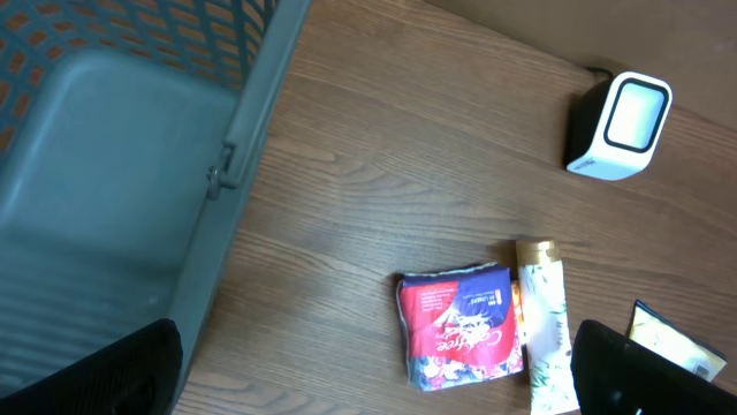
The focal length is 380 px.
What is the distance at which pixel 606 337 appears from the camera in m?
0.08

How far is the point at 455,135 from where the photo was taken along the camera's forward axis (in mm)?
504

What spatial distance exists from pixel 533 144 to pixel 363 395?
1.313ft

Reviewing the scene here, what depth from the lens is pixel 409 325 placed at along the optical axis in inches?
16.25

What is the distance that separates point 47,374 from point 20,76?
28.3cm

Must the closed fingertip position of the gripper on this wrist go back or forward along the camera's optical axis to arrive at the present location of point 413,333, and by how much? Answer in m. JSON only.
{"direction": "forward", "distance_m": 0.313}

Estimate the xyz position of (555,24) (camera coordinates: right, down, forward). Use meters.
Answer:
(0.250, -0.248, 0.501)

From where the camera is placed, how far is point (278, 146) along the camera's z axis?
1.503 feet

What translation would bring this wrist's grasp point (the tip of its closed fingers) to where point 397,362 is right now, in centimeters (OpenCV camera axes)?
(3.4, 15.2, 35.6)

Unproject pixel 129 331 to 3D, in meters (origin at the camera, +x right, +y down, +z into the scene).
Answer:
(-0.246, 0.125, 0.378)

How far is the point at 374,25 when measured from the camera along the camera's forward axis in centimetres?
50.3

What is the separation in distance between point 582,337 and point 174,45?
41.6 centimetres

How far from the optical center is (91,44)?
388 millimetres

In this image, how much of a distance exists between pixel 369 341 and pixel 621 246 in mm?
383

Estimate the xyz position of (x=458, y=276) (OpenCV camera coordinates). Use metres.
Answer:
(0.102, 0.078, 0.432)

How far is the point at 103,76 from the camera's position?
0.40m

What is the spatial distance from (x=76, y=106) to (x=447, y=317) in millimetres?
460

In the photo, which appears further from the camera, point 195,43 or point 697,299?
point 697,299

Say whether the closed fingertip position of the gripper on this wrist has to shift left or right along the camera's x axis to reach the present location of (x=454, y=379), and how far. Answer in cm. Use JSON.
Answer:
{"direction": "right", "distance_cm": 9.2}

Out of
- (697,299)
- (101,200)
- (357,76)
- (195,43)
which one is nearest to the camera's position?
(195,43)

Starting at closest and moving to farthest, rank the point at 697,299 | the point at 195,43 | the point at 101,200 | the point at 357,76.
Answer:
the point at 195,43 → the point at 101,200 → the point at 357,76 → the point at 697,299

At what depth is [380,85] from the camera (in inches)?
19.40

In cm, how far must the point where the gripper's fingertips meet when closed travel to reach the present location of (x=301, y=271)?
36.1

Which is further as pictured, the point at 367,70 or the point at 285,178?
the point at 367,70

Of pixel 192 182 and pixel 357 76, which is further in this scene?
pixel 357 76

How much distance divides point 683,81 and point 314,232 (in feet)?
1.84

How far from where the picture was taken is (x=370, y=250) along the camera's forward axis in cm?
46.2
